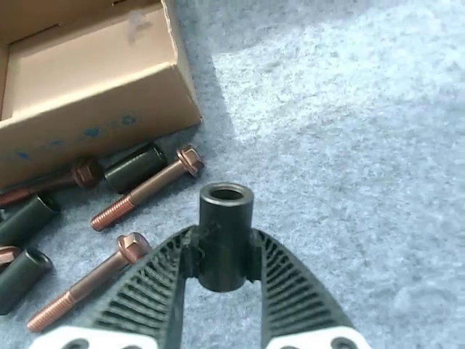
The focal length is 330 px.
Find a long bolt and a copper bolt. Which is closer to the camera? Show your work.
Long bolt: pixel (86, 174), depth ≈ 19.7 cm
Copper bolt: pixel (133, 245), depth ≈ 17.1 cm
Compare the depths: 17.1 < 19.7
Answer: copper bolt
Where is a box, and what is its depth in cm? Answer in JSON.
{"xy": [96, 79], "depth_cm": 24.6}
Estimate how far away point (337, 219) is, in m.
0.171
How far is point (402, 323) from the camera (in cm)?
14.6
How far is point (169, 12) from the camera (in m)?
0.203
